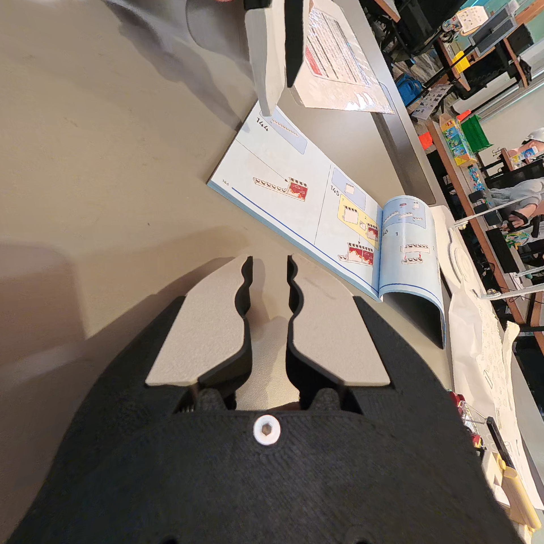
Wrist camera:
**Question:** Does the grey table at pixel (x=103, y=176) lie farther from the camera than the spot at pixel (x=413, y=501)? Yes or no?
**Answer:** Yes

